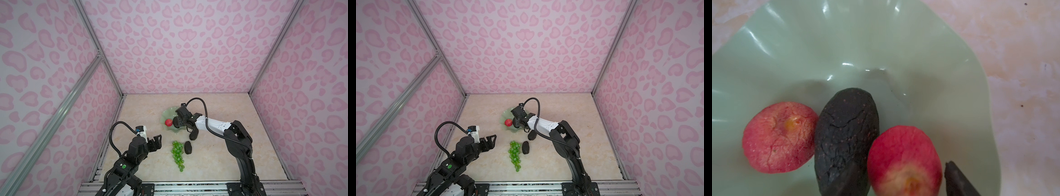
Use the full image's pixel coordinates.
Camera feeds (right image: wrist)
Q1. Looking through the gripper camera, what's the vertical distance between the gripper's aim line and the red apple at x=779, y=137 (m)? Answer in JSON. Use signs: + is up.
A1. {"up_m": 0.005}

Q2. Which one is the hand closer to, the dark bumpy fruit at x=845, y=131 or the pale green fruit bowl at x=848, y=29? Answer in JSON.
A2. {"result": "dark bumpy fruit"}

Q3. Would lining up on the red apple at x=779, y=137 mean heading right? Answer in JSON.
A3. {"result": false}

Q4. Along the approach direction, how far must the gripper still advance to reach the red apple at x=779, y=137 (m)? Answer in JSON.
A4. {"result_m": 0.022}

